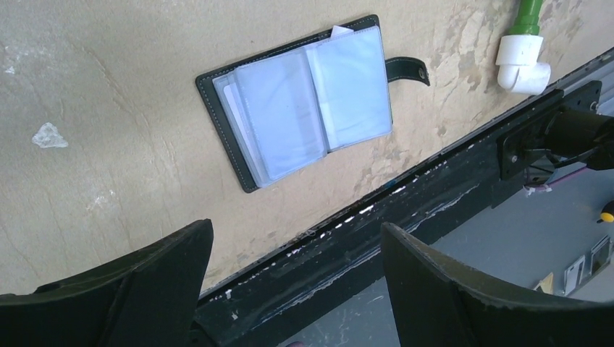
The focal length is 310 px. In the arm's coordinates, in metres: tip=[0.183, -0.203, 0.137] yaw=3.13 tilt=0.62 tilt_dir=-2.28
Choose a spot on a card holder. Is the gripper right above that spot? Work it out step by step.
Card holder: pixel (405, 68)
Where the gripper would land: (236, 154)
Offset right in the image ≈ 0.161 m
Offset up in the image ≈ 0.065 m
Image right, in the arm's axes = (cos(yaw), sin(yaw)) = (cos(3.13), sin(3.13)) = (-1.000, 0.012)
Image up, in the arm's axes = (-sin(yaw), cos(yaw)) = (-0.012, -1.000)
Move = offset right · image right + offset up · image up = 0.161 · (-1.000, 0.012) + 0.065 · (-0.012, -1.000) = (-0.162, -0.063) m
Goal = tip + move = (0.183, -0.203) + (-0.162, -0.063) = (0.021, -0.266) m
Distance to move = √((-0.162)² + (-0.063)²) = 0.174 m
Lined up (within 0.02 m)? 0.174 ≥ 0.02, so no
